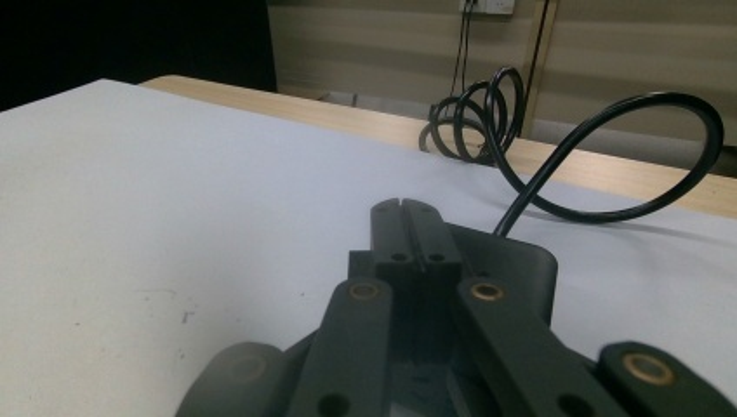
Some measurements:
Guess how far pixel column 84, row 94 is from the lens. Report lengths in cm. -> approx. 50.6 cm
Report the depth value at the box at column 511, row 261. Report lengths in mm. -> approx. 149 mm
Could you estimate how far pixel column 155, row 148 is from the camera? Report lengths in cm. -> approx. 36.8 cm
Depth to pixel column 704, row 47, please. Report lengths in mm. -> approx. 1039 mm
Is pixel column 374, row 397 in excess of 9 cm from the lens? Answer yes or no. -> no
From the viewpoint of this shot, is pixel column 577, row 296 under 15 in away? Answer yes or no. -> yes
